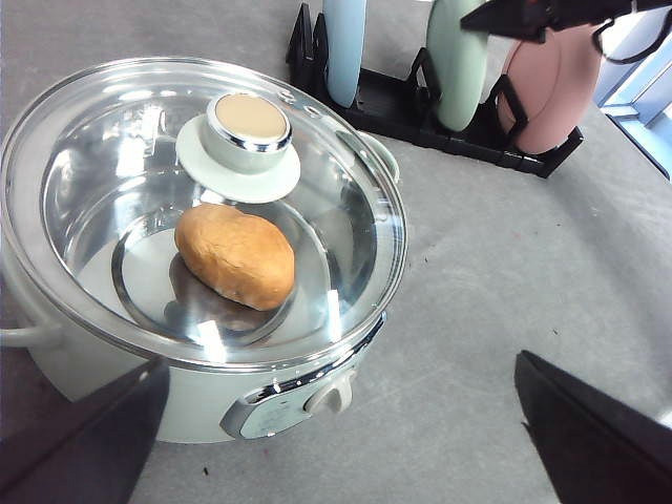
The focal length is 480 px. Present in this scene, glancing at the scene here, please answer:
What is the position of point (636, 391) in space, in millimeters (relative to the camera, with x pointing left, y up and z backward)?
(-319, -156, -533)

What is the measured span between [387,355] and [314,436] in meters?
0.104

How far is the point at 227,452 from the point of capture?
13.39 inches

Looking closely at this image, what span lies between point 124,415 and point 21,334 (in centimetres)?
17.4

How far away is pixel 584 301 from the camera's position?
0.592 m

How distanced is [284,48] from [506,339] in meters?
0.488

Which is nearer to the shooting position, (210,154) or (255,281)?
(210,154)

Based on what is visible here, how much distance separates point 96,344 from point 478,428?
1.084 feet

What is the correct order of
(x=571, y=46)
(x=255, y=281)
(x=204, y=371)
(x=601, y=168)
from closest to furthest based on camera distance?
1. (x=204, y=371)
2. (x=255, y=281)
3. (x=571, y=46)
4. (x=601, y=168)

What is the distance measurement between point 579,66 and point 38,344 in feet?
1.965

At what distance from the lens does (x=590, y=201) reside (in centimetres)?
74.4

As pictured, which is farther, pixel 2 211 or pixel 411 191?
pixel 411 191

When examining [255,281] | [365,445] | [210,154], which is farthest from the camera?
[365,445]

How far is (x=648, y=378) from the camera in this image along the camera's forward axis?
1.818 ft

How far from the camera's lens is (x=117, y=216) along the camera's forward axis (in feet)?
1.153

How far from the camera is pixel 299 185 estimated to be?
1.326 ft

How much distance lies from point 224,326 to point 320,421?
10.8 centimetres

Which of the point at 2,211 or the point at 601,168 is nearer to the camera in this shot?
the point at 2,211

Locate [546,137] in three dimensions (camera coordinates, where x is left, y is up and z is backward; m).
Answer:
(-0.261, 0.152, -0.636)

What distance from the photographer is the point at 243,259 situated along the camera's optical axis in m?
0.317

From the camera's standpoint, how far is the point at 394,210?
0.347 metres

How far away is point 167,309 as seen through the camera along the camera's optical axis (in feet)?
1.146

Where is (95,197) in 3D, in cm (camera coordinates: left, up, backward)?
(17.5, 3.7, -32.9)
